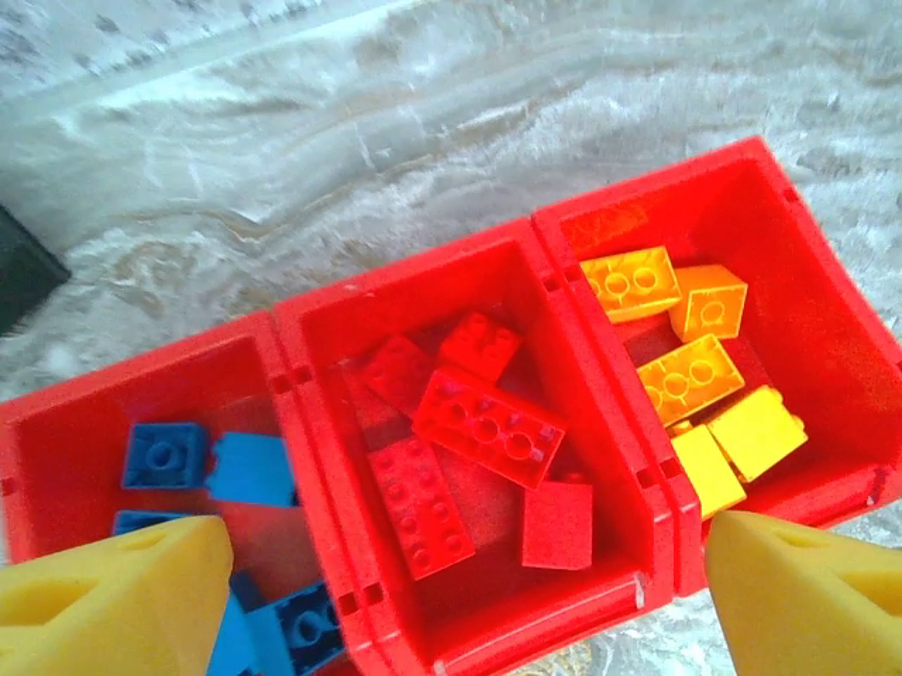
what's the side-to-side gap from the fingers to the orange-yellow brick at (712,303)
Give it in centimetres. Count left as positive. -13.2
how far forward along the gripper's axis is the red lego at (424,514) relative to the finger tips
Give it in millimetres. 132
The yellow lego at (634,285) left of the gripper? no
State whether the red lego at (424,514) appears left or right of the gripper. left
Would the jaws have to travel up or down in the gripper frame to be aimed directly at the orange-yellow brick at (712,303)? down
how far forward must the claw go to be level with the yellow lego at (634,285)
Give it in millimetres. 211
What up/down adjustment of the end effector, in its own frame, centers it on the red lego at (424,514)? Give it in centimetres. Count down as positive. 11.7
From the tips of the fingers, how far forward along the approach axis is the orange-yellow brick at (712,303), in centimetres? 20.5
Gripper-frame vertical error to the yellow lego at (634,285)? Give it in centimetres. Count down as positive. 3.0
